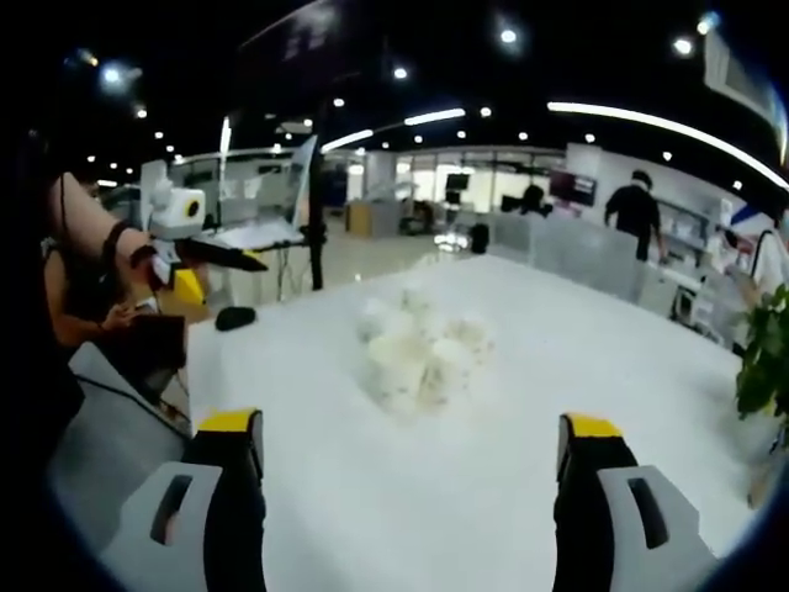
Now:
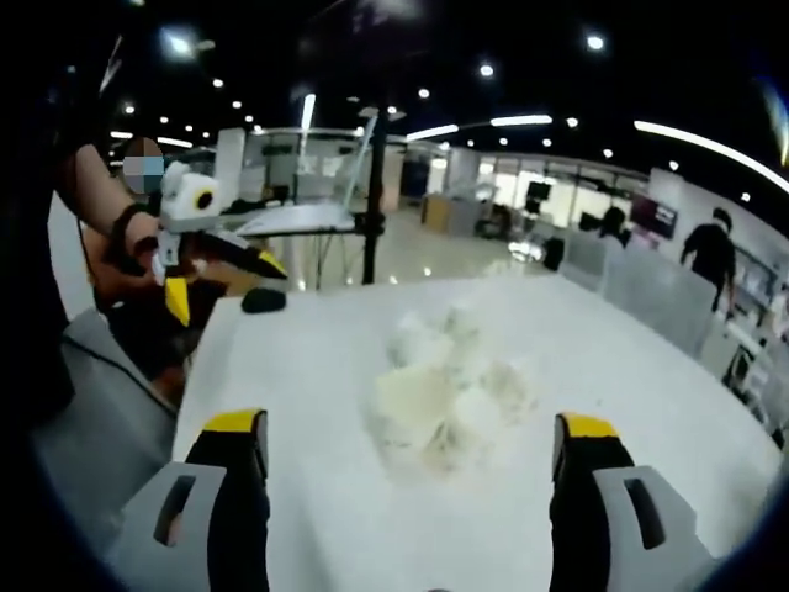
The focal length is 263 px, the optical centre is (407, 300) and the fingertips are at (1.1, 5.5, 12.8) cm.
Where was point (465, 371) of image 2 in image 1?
[429, 331]
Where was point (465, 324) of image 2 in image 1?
[417, 301]
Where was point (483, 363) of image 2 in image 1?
[441, 323]
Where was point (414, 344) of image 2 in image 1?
[383, 321]
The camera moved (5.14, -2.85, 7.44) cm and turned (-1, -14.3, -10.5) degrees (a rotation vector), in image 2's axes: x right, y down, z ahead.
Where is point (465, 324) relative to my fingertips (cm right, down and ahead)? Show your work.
Match in image 1: (417, 301)
Lens distortion: too large to triangulate
Depth ≈ 37.8 cm
Right of the camera ≈ 8.5 cm
Down from the camera ≈ 3.5 cm
From the fingertips = (right, down, depth) − fingertips = (8.5, 3.5, 37.8) − (1.1, 5.5, 12.8) = (7.4, -2.0, 25.0) cm
Between the fingers? no
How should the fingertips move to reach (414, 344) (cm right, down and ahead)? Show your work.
Match in image 1: (383, 321)
Lens distortion: small
With the camera's turn undone = (383, 321) rotated by (1, 14.3, 10.5) degrees = (446, 318)
Parallax in x = 446 − 414 = 32 px
Pixels from centre = 446 − 407 = 39 px
Depth = (focal length × move right − pixels from centre × move ahead) ÷ parallax = (263 × 5.14 − 39 × 7.44) ÷ 32 = (1351.82 − 290.16) ÷ 32 = 1061.66 ÷ 32 = 33.2 cm
Right of the camera = (x − centre x) × depth ÷ focal length = (414 − 407) × 33.2 ÷ 263 = 0.9 cm
Down from the camera = (y − centre y) × depth ÷ focal length = (344 − 300) × 33.2 ÷ 263 = 5.6 cm
From the fingertips = (right, down, depth) − fingertips = (0.9, 5.6, 33.2) − (1.1, 5.5, 12.8) = (-0.2, 0.1, 20.4) cm
Between the fingers? no
